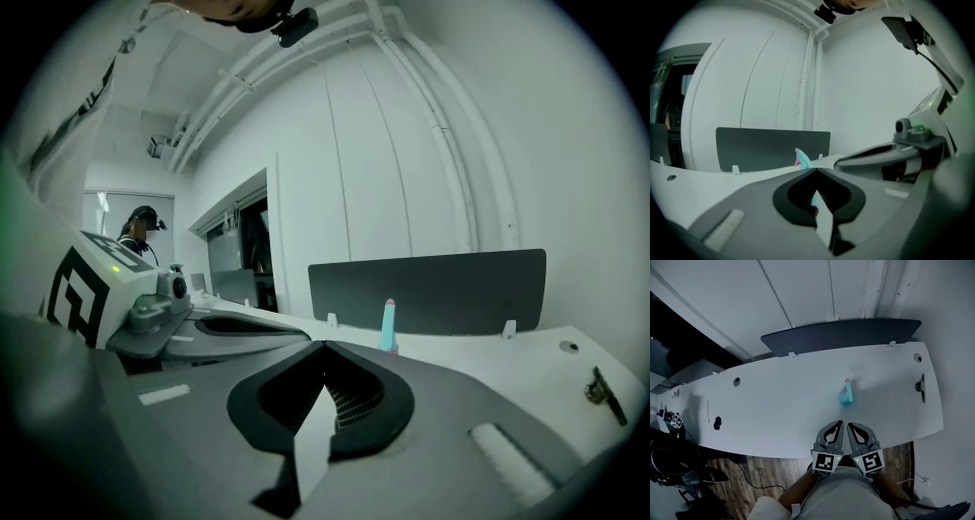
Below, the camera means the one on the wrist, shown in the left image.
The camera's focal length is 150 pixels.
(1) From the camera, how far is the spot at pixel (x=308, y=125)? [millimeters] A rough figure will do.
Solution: 908
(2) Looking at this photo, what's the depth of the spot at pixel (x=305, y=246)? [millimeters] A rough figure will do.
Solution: 961
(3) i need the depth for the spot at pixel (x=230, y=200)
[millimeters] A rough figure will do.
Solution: 1561
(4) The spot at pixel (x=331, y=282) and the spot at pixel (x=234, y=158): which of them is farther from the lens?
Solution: spot at pixel (x=234, y=158)
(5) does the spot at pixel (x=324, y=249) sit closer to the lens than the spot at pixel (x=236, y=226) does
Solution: yes
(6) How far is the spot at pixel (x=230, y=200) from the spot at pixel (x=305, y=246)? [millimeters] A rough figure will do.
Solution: 1295
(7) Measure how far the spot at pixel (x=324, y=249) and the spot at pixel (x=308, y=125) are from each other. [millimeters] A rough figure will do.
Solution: 939
